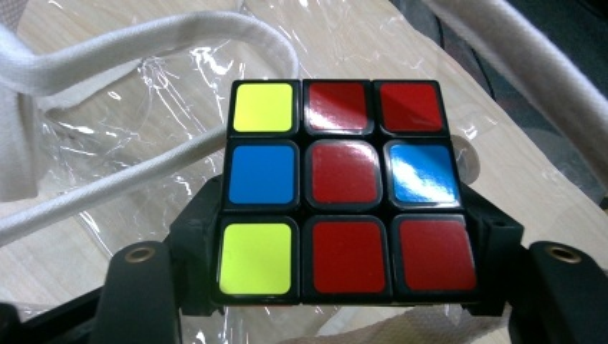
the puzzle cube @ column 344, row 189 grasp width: 6 cm
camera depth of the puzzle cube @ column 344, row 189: 8 cm
